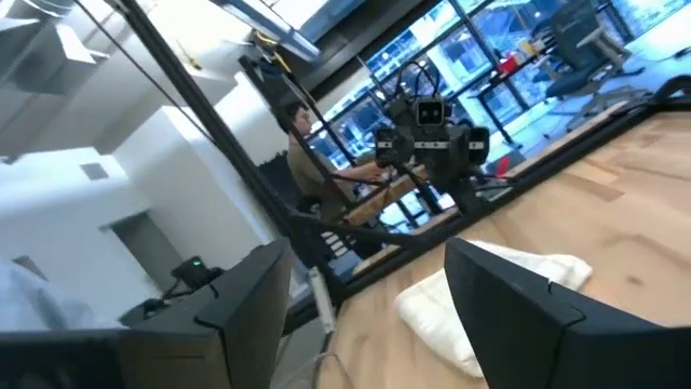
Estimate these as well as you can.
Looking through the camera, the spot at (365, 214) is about 75 in away.
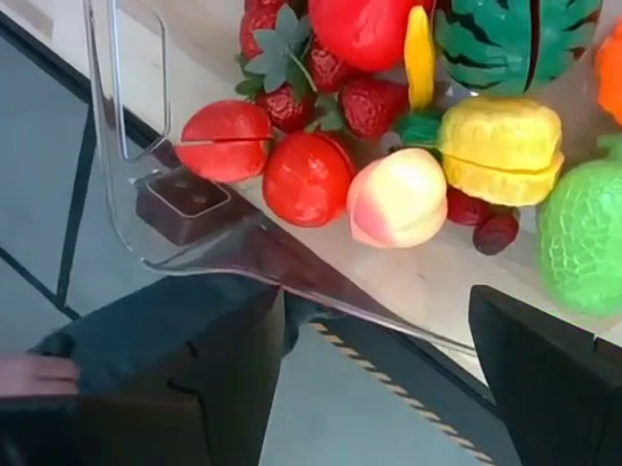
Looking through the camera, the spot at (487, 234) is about 8 in away.
